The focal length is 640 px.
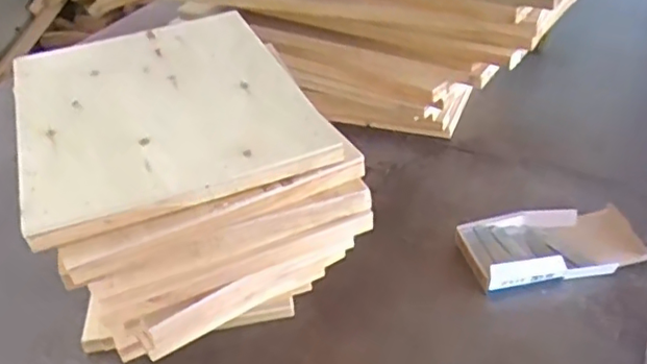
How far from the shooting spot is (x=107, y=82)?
0.751 meters

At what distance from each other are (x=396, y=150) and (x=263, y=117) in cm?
61.4

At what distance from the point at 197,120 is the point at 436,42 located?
572mm

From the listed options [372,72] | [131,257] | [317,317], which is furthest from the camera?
[372,72]

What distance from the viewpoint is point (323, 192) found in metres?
0.619

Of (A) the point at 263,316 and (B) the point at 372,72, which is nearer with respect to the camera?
(A) the point at 263,316

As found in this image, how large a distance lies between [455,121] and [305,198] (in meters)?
0.683

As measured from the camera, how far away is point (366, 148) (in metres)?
1.256

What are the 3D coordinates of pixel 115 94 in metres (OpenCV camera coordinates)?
(-0.237, -0.100, 0.728)

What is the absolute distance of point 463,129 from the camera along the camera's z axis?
1246 mm

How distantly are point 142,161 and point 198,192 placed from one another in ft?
0.238

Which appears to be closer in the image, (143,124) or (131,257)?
(131,257)

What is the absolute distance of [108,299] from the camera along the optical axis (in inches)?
23.89

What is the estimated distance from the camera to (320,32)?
121.9 centimetres

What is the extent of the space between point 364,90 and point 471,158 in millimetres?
241

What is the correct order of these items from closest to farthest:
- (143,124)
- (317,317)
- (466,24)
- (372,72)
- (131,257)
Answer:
(131,257), (143,124), (317,317), (466,24), (372,72)

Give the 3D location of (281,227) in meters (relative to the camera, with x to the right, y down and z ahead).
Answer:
(-0.041, 0.045, 0.629)

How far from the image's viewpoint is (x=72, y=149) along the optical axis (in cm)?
63.3

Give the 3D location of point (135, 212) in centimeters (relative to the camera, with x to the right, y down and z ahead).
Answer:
(-16.6, 2.7, 56.9)

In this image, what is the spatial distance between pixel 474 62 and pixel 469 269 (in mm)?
365

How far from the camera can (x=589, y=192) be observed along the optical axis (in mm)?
1102

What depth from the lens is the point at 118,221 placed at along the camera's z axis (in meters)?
0.564

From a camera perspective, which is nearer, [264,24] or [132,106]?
[132,106]
